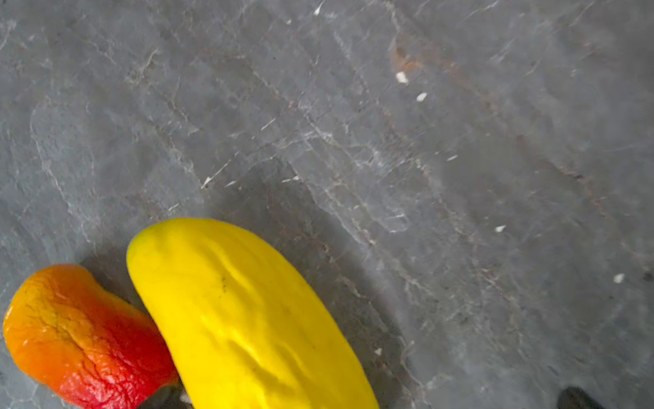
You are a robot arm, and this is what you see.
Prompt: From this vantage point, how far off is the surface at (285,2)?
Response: Estimated at 205 millimeters.

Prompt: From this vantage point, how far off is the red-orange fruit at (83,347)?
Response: Estimated at 172 millimeters.

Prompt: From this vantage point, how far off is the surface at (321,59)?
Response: Estimated at 198 millimeters.

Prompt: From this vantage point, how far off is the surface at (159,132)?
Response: Estimated at 210 millimeters.

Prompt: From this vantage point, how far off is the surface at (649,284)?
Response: Estimated at 158 millimeters.

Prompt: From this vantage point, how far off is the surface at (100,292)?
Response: Estimated at 191 millimeters.

